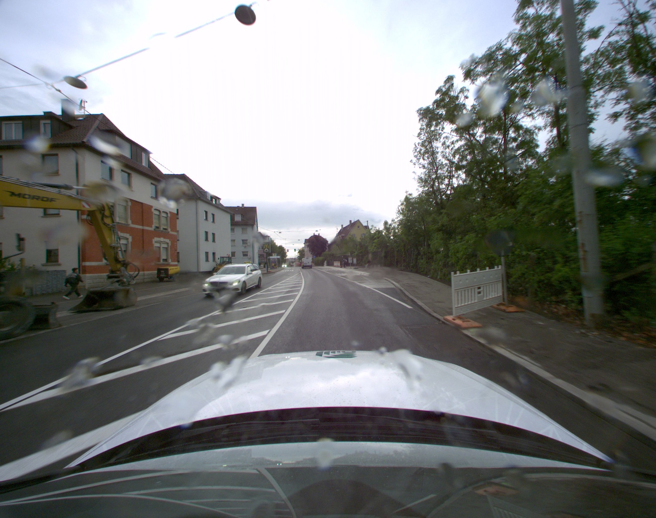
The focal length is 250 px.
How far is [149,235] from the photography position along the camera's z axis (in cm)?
2268

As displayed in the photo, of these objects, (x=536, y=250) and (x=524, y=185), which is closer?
(x=536, y=250)

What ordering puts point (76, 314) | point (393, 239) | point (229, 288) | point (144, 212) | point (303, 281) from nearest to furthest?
point (76, 314) < point (229, 288) < point (303, 281) < point (144, 212) < point (393, 239)

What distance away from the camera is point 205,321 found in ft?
21.4

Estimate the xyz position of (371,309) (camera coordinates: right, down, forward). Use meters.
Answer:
(1.14, 1.50, 7.24)

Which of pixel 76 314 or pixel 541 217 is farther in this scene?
pixel 76 314

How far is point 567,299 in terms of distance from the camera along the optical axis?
5375 mm

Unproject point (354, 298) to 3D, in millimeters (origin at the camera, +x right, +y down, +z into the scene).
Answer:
(840, 1561, 9396)

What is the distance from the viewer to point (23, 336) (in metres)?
5.73

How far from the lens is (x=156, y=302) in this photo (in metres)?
10.2

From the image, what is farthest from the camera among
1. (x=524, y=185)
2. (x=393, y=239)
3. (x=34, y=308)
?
(x=393, y=239)

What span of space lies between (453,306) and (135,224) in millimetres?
25549

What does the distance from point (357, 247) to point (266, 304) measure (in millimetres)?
45115

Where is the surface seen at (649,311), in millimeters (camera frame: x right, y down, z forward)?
(4855, 812, 3764)

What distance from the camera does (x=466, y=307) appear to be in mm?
5804

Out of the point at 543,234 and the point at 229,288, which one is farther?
the point at 229,288

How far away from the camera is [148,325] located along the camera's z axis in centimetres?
627

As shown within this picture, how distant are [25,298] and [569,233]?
14.4 metres

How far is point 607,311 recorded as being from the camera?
4.84 meters

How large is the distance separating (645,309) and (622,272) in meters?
0.68

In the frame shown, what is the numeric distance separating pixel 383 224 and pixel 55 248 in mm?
28608

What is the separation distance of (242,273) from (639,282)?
1347cm

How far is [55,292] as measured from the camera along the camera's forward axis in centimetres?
1490
